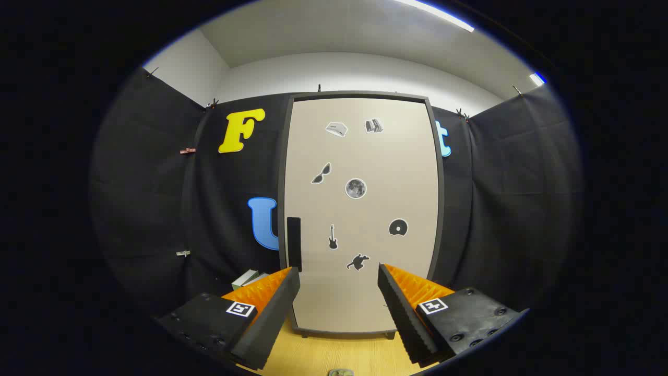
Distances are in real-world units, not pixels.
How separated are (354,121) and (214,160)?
2.783ft

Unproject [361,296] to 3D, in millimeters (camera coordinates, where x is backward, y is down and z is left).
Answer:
(-337, 279, -55)

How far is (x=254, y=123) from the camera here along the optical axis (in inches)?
30.65

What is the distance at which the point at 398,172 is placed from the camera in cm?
33.3

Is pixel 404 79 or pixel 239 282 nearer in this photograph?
pixel 239 282

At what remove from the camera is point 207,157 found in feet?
2.504

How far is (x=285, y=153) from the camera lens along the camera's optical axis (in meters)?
0.371

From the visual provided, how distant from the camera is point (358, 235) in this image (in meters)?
0.341

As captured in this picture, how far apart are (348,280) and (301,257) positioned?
0.120 m

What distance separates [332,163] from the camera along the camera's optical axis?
354 mm

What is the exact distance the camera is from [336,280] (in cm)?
34.5

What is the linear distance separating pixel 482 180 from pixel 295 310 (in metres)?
1.082

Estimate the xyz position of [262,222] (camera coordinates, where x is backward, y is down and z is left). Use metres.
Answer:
(-0.779, 0.155, 0.375)

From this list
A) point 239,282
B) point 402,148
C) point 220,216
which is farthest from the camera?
point 220,216

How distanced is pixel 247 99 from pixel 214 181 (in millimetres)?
601

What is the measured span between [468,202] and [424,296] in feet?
3.174

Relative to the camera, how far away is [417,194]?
1.064ft

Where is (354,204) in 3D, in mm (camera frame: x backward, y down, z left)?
(-345, 22, -32)

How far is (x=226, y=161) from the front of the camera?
2.536 feet

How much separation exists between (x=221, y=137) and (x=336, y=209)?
0.893 m

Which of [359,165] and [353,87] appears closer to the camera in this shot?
[359,165]

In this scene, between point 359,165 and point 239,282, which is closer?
point 359,165

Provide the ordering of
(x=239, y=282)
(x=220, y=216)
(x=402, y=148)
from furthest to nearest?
(x=220, y=216), (x=239, y=282), (x=402, y=148)
